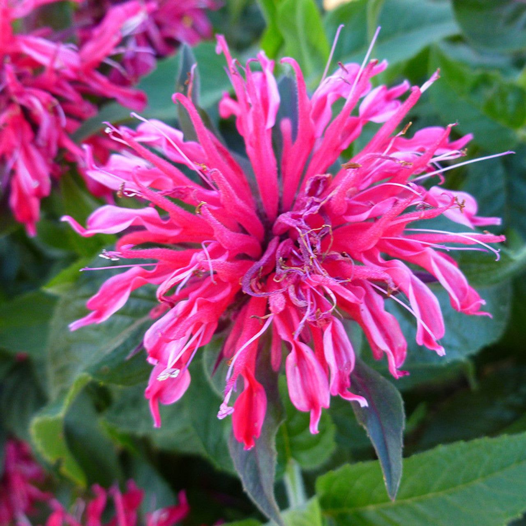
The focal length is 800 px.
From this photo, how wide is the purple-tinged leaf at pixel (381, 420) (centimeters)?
About 0.6 centimeters across.
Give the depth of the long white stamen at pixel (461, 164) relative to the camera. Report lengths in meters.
I'd say 0.130 meters.
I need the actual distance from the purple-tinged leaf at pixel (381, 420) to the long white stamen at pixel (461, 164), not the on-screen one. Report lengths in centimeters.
4.4 centimeters
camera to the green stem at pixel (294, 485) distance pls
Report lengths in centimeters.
Its depth is about 14.6 centimeters.
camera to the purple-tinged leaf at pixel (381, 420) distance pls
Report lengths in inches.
The purple-tinged leaf at pixel (381, 420) sits about 4.6 inches away.
